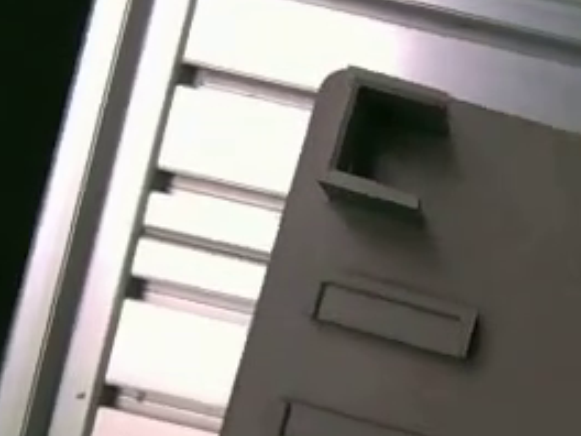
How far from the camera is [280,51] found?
330 millimetres

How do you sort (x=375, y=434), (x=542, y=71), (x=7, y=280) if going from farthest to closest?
(x=7, y=280) > (x=542, y=71) > (x=375, y=434)

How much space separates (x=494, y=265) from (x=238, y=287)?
92mm

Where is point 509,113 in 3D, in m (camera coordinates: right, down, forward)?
(0.078, -0.038, 0.309)

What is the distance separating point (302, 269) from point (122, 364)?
0.074 meters

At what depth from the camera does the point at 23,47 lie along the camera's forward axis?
3.891ft

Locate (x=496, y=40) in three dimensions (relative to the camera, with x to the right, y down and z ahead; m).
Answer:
(0.076, -0.065, 0.320)

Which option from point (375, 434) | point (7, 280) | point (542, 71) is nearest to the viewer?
point (375, 434)

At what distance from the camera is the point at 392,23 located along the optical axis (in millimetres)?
326

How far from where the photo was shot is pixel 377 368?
0.301 m

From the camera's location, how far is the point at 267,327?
30.9 cm

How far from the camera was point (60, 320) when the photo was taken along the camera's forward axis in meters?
0.329

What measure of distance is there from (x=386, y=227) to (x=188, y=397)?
93 millimetres

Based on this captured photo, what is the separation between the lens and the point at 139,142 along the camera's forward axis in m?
0.333

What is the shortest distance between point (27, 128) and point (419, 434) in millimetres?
970

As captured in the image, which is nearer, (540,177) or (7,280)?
(540,177)

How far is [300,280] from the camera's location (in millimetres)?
310

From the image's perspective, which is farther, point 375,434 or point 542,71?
point 542,71

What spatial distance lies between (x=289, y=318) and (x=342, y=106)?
0.078 m

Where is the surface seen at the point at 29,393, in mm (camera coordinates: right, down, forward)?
(-92, 63, 327)

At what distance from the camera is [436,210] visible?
0.307 metres

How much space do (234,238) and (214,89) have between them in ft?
0.183

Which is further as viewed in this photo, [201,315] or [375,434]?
[201,315]
